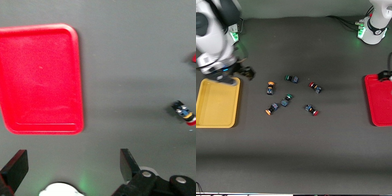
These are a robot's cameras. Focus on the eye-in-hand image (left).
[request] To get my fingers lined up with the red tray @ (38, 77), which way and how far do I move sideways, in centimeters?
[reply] Left 13.2 centimeters.
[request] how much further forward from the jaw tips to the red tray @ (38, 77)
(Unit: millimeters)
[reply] 334 millimeters.
